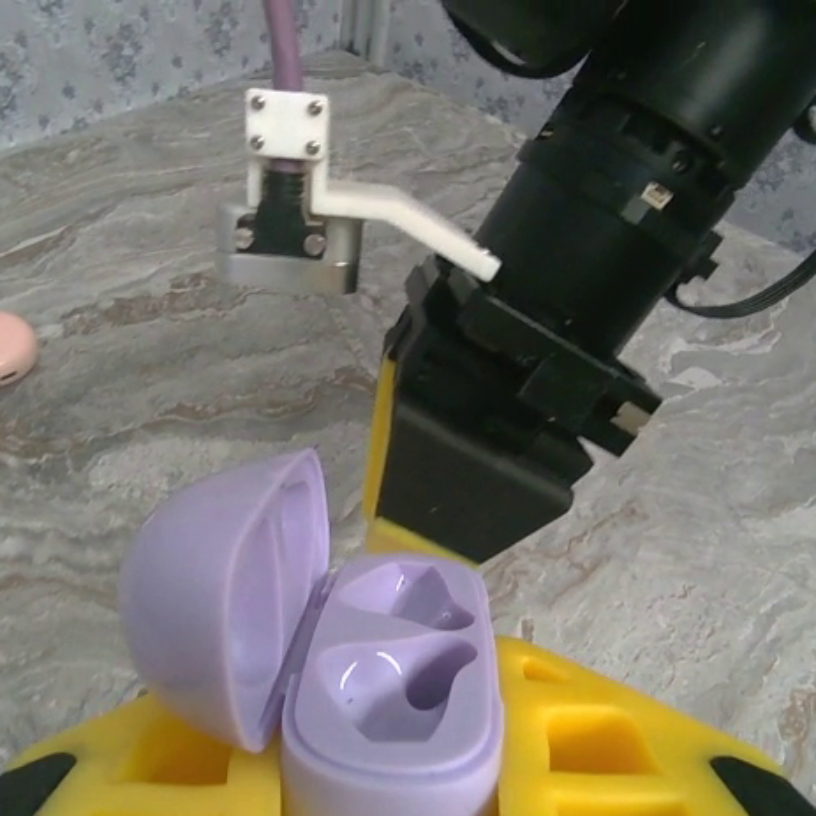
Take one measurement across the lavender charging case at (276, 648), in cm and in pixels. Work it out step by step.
Actual size ≈ 3.4 cm
Edge pixels: (129, 648), (494, 648)
Size in pixels = 494 - 129 = 365 px
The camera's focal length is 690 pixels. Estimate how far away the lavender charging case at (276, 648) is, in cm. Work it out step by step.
Depth = focal length * actual size / size in pixels = 690 * 3.4 / 365 = 6.4 cm
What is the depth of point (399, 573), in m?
0.080
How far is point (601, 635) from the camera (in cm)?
31.4
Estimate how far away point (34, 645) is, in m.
0.278
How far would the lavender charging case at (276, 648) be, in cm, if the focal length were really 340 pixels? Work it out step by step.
Depth = focal length * actual size / size in pixels = 340 * 3.4 / 365 = 3.2 cm
